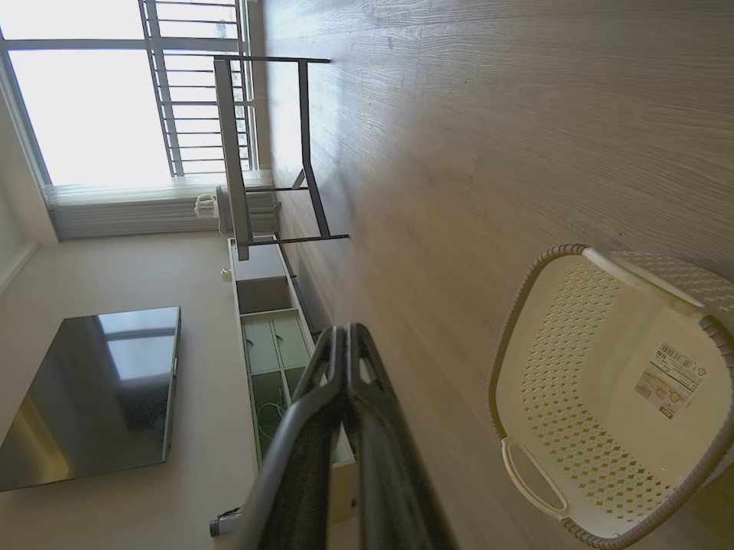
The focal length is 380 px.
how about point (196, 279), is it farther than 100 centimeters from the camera Yes.
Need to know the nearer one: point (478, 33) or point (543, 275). Point (543, 275).
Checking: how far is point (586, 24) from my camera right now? 51.5 centimeters.
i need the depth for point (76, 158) 326.3 centimeters.
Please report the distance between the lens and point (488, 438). 82.4 centimeters.
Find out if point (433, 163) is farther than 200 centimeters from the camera No.
